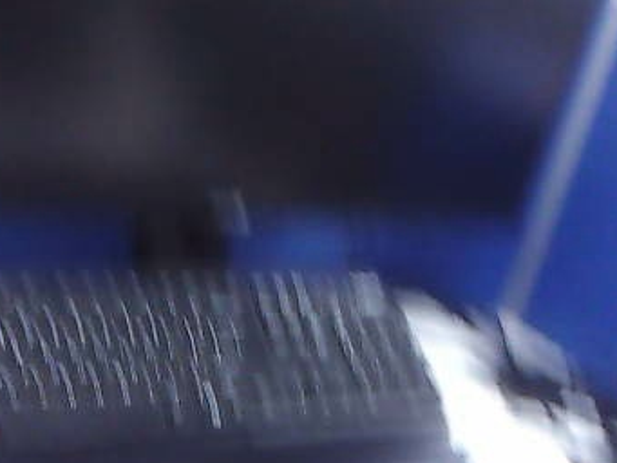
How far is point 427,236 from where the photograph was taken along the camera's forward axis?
0.965m

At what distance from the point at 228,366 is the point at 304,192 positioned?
0.149m

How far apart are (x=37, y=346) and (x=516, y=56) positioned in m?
0.446

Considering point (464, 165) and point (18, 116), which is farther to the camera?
point (464, 165)

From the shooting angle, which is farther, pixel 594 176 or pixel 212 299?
pixel 594 176

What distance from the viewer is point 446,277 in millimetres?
1014

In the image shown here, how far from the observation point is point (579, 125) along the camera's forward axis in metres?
0.983

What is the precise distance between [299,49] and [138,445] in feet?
0.963

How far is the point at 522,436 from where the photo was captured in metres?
0.686

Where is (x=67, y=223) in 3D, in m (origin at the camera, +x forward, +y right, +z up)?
(0.696, -0.207, 0.007)

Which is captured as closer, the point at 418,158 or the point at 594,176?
the point at 418,158

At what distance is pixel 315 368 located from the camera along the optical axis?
0.652 metres

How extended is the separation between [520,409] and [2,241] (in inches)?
18.08

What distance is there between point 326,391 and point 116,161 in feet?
0.777

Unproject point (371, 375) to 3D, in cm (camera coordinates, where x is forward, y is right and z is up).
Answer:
(67.0, 5.0, -11.4)

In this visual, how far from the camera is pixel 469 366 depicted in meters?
0.775

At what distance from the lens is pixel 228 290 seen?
26.59 inches

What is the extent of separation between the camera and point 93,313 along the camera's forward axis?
602 millimetres

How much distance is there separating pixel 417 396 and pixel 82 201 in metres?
0.305

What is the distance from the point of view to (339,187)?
2.209 feet

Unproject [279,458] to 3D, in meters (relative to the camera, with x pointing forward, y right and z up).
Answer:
(0.540, -0.019, -0.145)
